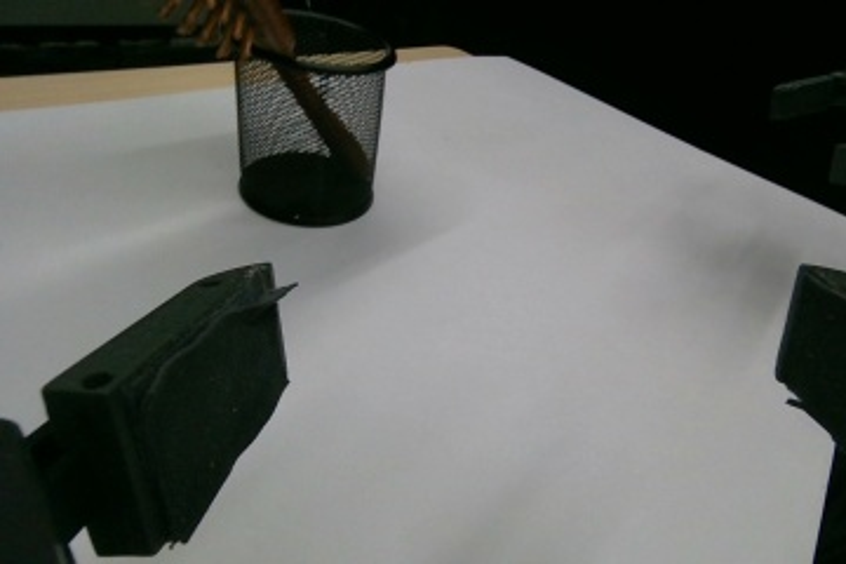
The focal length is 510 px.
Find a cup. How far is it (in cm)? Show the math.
Pixel: (264, 116)
Edge pixels: (238, 107), (379, 131)
Apparent span = √((379 − 238)² + (131 − 107)²) = 143 px
Actual span ≈ 7.4 cm
Distance from the camera = focal length × actual span ÷ apparent span = 510 × 7.4 ÷ 143 = 26.4 cm
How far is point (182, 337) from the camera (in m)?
0.067
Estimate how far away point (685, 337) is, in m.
0.317
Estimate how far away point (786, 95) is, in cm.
35.6
